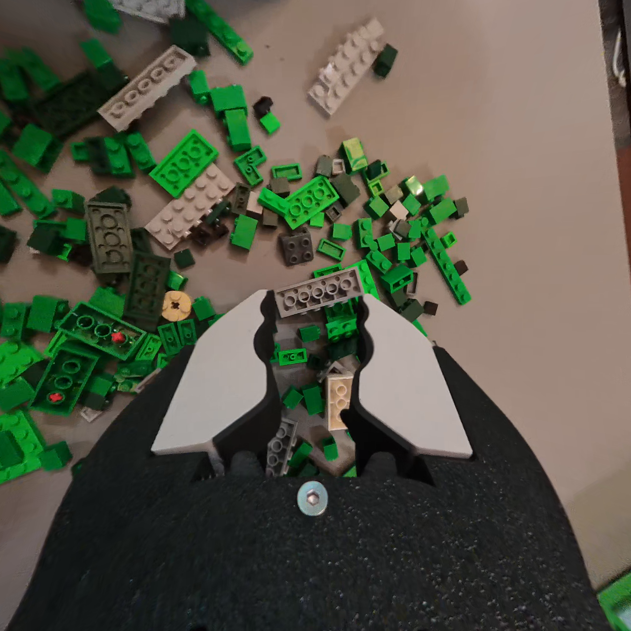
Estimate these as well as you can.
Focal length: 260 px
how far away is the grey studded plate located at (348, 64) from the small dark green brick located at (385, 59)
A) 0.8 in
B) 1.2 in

A

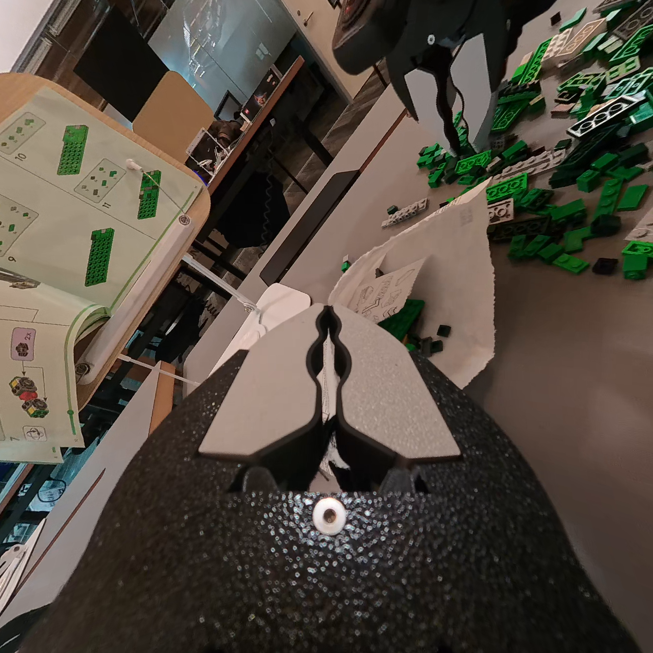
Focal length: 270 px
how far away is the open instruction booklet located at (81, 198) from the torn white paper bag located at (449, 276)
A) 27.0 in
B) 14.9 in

B

